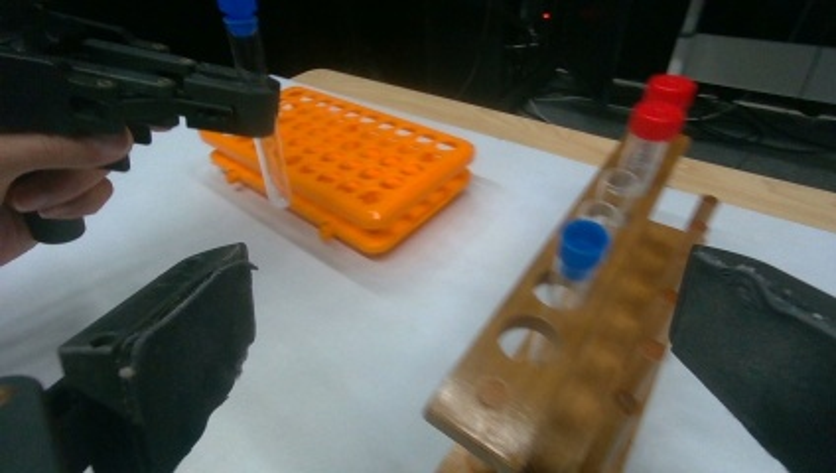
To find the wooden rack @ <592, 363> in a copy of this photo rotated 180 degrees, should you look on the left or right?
Left.
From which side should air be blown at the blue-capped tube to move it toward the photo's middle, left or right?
Right.
